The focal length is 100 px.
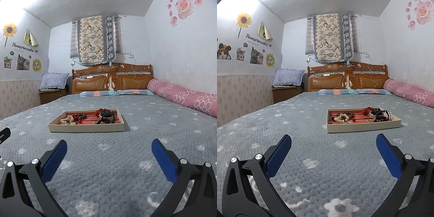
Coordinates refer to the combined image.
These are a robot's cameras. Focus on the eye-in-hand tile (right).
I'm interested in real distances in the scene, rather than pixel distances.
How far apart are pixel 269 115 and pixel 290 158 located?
46.6cm

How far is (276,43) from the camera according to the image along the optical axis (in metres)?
1.881

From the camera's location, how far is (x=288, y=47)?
2.144 m

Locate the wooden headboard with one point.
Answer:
(347, 80)

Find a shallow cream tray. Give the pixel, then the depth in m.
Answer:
[364, 127], 0.376 m

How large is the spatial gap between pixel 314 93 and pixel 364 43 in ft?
5.276

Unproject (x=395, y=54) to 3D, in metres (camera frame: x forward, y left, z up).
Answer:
(1.469, -1.348, 1.056)

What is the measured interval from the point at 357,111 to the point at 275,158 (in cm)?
57.7

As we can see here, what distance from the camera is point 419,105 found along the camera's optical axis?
2.259 feet

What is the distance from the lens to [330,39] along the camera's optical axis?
1919mm

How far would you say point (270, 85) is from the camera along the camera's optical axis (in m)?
1.936

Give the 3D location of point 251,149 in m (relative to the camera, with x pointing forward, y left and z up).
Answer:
(0.244, 0.238, -0.129)

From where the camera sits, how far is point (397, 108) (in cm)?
65.2

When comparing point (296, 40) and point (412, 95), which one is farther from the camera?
point (296, 40)

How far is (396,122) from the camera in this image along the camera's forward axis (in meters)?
0.366

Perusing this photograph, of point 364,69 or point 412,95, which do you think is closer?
point 412,95

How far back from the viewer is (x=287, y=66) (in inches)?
88.84

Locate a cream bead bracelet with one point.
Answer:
(342, 118)

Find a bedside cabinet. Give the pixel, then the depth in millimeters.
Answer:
[286,92], 1952 millimeters

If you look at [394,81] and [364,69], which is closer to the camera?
[394,81]

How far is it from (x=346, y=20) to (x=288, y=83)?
1987 millimetres
